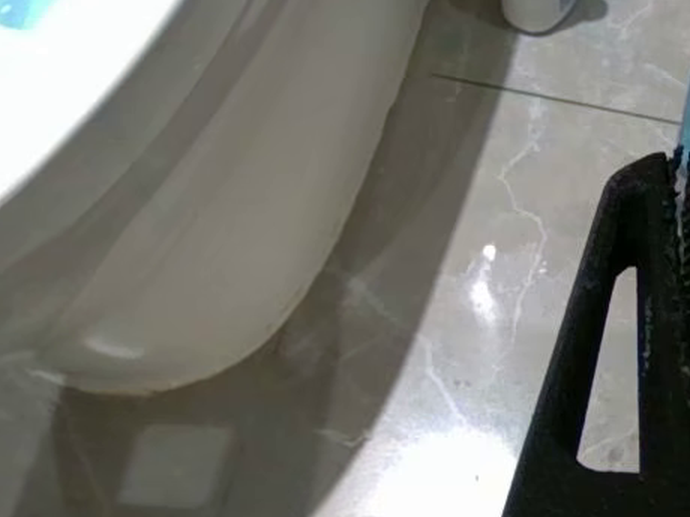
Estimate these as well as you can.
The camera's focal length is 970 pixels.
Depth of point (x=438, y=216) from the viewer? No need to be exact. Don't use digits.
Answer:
seven hundred eighty-two millimetres
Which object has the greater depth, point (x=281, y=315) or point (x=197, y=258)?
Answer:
point (x=281, y=315)
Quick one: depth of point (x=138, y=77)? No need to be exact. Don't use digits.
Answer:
three hundred eighty-nine millimetres
